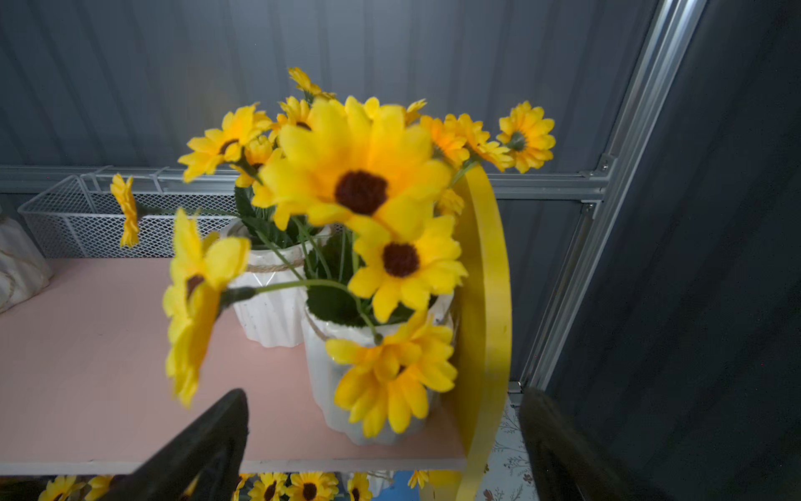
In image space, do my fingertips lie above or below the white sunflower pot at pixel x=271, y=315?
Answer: Below
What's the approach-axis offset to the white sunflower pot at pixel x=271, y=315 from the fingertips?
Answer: Around 0.103 m
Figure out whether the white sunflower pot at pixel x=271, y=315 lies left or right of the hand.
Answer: Left
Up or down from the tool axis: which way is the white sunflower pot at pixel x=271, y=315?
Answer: Down
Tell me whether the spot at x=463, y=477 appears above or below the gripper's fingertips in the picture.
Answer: Below
